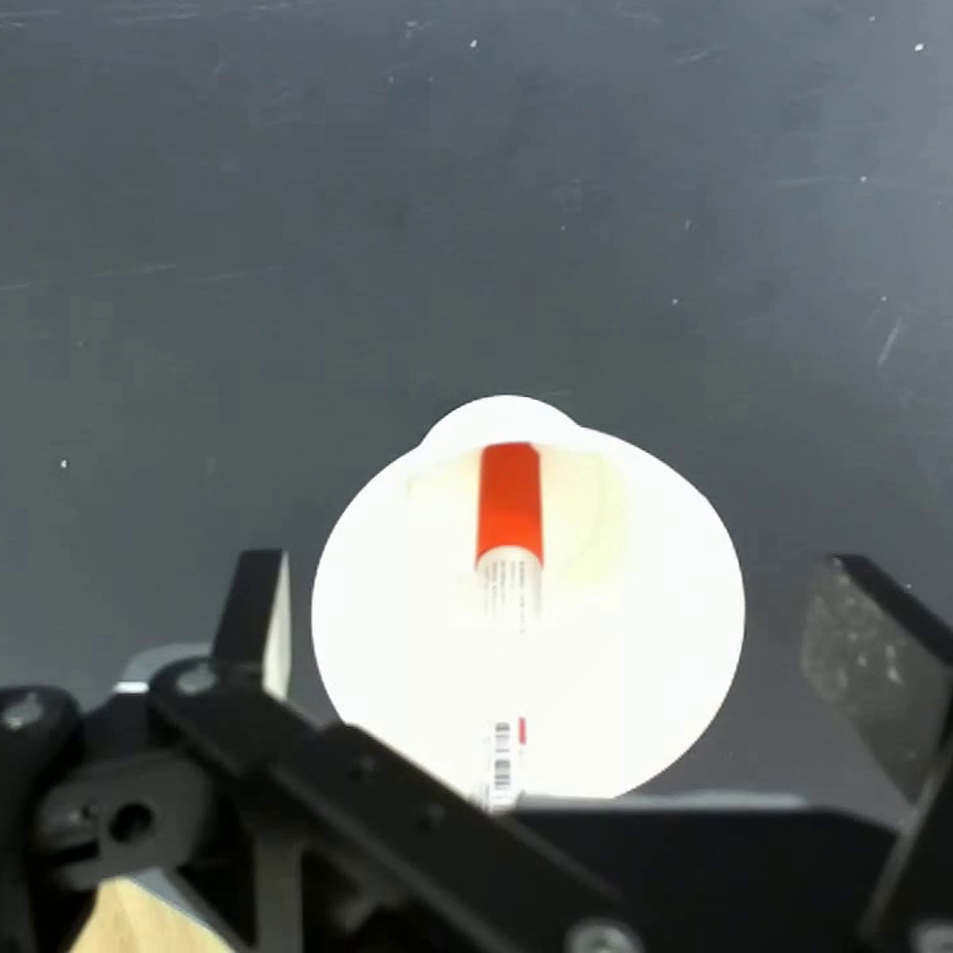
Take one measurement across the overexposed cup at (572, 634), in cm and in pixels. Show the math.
Physical span ≈ 9.0 cm
Edges: (353, 498), (711, 720)
Span in the image = sqrt((711 - 353)^2 + (720 - 498)^2) = 421 px
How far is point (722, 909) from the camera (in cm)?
8.3
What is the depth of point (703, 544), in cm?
19.7
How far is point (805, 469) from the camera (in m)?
0.298
